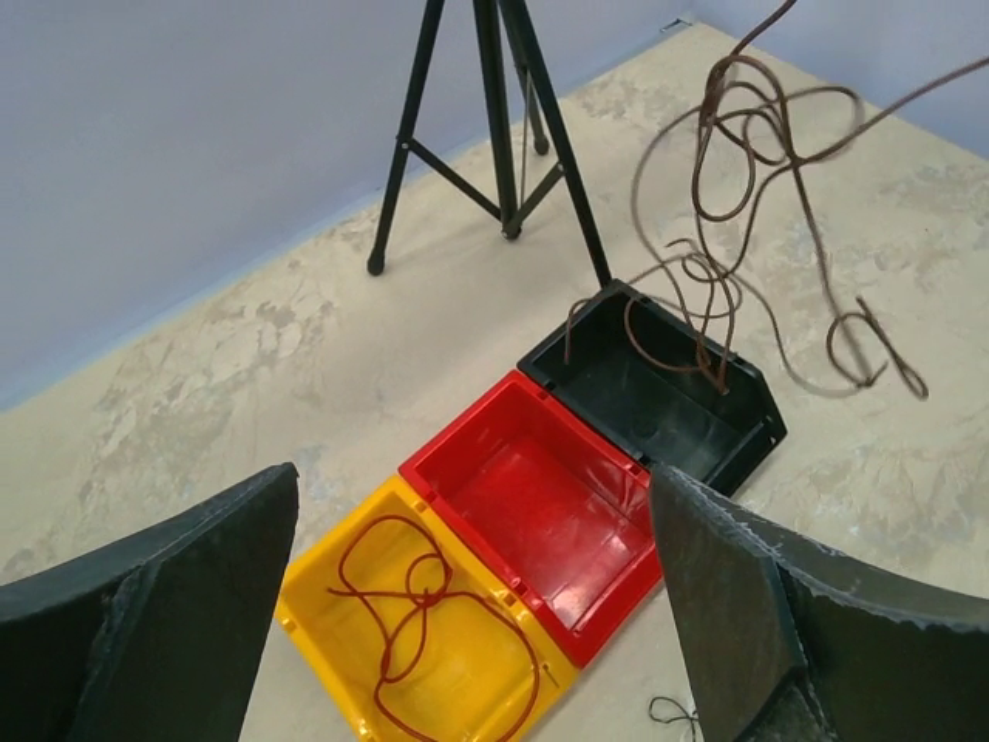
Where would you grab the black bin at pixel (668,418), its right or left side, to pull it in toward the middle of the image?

Left

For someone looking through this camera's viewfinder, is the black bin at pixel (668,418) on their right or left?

Right

